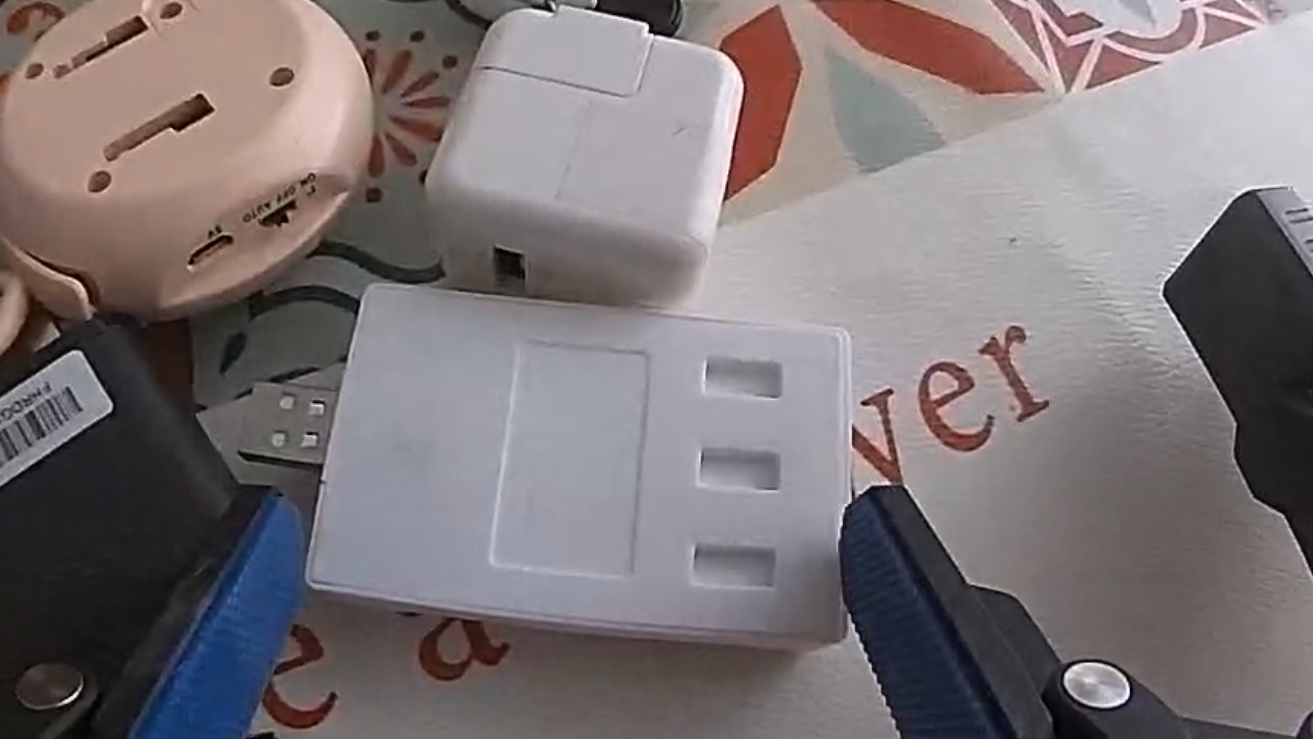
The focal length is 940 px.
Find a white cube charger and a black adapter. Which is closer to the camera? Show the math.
White cube charger: pixel (583, 153), depth ~ 14.1 cm
Black adapter: pixel (49, 475), depth ~ 11.3 cm
Comparison: 11.3 < 14.1
Answer: black adapter
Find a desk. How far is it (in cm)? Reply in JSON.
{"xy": [1271, 77], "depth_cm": 19.2}
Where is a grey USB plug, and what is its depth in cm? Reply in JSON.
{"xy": [281, 422], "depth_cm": 14.9}
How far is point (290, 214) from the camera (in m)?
0.141
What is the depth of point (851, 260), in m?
0.164
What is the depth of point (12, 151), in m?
0.131
